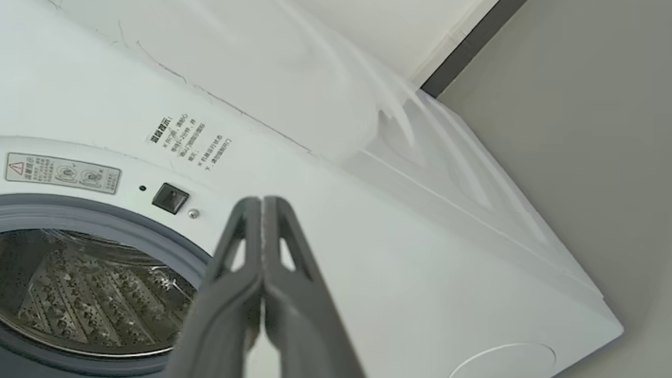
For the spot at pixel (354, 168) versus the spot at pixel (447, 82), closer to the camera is the spot at pixel (354, 168).
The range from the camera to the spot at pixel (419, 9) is 90 centimeters.
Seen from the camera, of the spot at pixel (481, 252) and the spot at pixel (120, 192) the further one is the spot at pixel (481, 252).
